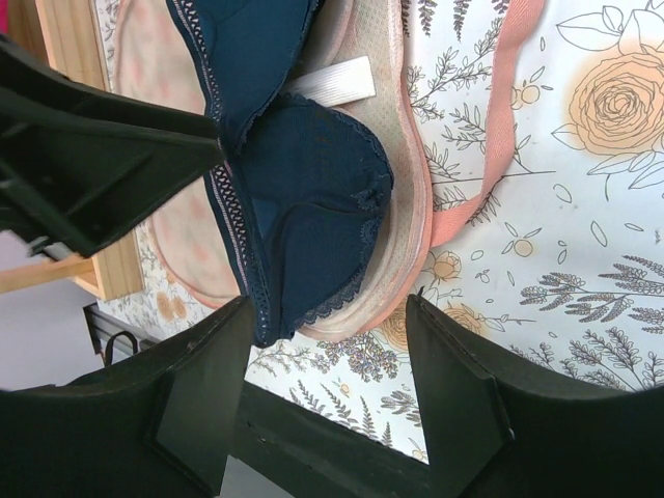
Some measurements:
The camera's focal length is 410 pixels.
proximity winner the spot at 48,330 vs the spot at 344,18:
spot at 344,18
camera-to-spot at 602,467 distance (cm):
5
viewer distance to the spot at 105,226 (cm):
20
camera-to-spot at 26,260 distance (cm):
65
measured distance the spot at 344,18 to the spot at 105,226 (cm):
17
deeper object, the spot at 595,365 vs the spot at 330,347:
spot at 330,347
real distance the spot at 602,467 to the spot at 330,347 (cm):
29
